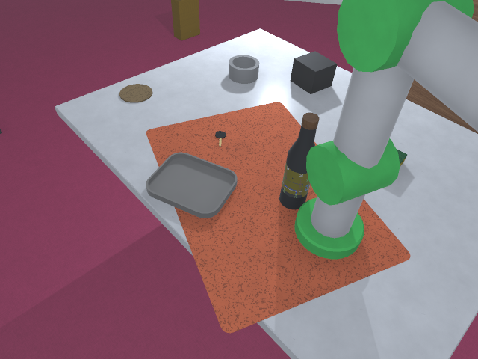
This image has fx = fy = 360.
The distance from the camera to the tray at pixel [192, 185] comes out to 844 millimetres.
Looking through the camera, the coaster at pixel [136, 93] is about 1095 millimetres away.
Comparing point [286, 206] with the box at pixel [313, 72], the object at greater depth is the box at pixel [313, 72].
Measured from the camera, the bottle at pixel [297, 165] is 715 millimetres away.
